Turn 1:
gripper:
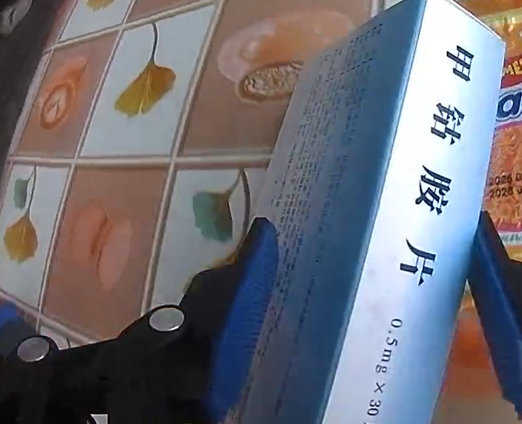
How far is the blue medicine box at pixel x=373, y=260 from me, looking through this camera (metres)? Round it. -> I'd say 0.09 m.
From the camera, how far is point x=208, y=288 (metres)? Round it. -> It's about 0.10 m away.
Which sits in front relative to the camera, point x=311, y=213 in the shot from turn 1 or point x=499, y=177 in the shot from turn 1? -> Point x=311, y=213 in the shot from turn 1 is closer.
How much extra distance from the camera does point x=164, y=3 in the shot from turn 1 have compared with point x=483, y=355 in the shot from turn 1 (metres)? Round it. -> The gap is 0.16 m.
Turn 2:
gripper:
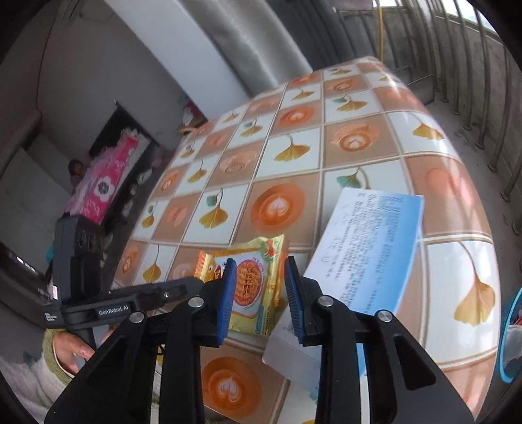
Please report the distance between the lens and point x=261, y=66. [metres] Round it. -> Approximately 0.66 m.
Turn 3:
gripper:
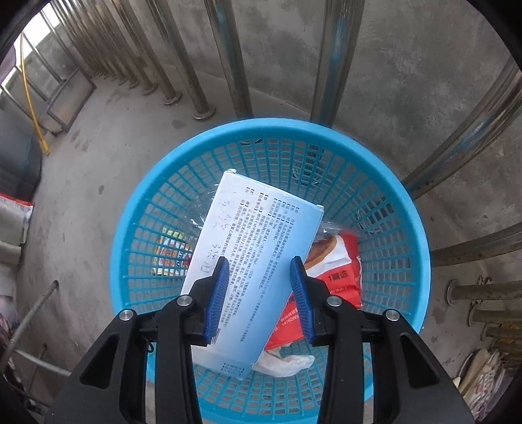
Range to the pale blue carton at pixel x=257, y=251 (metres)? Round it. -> Depth: 0.11 m.
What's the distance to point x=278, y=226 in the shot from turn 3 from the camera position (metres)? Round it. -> It's about 0.11 m away.
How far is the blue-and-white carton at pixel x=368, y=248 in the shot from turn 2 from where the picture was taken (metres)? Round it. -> I'd say 0.12 m.
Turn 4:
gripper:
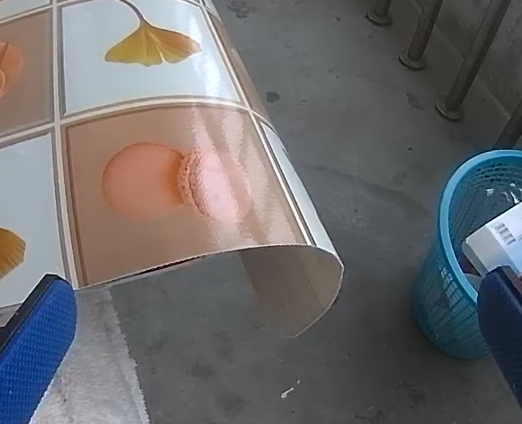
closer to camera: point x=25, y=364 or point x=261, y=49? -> That's point x=25, y=364.
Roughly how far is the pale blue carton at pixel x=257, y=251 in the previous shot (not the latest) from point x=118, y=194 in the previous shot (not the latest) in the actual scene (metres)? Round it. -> 0.46 m
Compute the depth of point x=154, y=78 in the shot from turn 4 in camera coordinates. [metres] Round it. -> Estimated at 0.23 m.
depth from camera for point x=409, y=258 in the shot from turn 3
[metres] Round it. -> The camera is 0.13 m from point x=409, y=258 in the shot from turn 3.
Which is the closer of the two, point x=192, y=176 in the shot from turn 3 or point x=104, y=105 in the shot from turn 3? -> Point x=192, y=176 in the shot from turn 3 is closer.
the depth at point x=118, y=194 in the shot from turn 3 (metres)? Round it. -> It's 0.41 m away.
